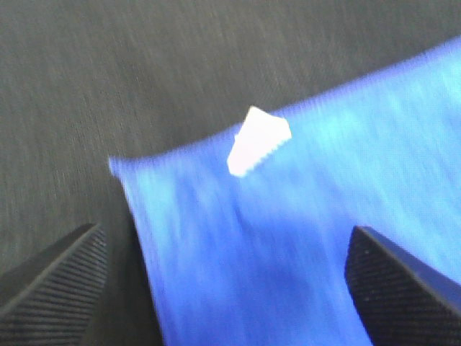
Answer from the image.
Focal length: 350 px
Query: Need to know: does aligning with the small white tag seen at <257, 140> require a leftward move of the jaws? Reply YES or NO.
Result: NO.
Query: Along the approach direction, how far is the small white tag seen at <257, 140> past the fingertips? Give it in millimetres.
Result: Approx. 73 millimetres.
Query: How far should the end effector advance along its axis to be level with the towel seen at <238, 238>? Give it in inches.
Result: Approx. 1.5 inches.
